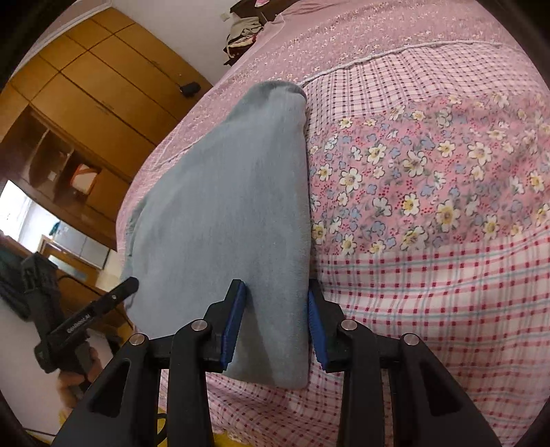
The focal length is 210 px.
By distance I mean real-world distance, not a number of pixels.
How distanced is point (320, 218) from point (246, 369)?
0.102m

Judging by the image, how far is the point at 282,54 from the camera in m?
0.325

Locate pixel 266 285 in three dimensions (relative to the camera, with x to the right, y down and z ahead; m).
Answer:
(-0.005, 0.031, 0.116)

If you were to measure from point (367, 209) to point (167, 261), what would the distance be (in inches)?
7.11

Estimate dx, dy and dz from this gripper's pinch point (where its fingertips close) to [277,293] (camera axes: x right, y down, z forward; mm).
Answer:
(0, -3, -20)

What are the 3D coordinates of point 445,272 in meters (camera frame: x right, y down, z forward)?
(0.068, 0.017, 0.063)

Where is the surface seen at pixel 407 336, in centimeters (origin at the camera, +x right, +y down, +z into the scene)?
(5.1, 4.1, 6.3)

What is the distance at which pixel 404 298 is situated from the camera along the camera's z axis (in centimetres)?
7.5

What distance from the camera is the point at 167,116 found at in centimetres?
165.0

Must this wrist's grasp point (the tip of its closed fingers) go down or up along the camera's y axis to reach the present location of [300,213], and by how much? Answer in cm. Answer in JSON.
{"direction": "up", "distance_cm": 4.6}

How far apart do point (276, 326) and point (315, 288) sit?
0.095 ft

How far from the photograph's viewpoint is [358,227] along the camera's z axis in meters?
0.096

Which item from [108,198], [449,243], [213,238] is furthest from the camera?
[108,198]

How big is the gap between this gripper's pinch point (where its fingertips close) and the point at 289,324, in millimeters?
31

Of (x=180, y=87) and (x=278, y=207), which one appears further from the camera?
(x=180, y=87)

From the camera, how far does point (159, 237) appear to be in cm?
21.0

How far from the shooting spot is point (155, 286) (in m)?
0.193

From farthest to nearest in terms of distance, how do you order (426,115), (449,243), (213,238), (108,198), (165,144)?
(108,198), (165,144), (213,238), (426,115), (449,243)

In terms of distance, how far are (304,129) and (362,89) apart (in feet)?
0.198

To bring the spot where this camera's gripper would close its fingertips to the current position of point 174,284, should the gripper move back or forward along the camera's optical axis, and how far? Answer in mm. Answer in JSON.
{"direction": "forward", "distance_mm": 43}

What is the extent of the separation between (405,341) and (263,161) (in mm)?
137

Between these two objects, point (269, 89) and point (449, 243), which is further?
point (269, 89)

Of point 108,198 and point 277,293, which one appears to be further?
point 108,198

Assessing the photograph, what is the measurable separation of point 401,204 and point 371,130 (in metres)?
0.056

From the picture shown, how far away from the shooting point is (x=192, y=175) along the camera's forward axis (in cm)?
20.3

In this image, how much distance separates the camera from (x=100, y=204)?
1.313 meters

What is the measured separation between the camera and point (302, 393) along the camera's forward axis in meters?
0.091
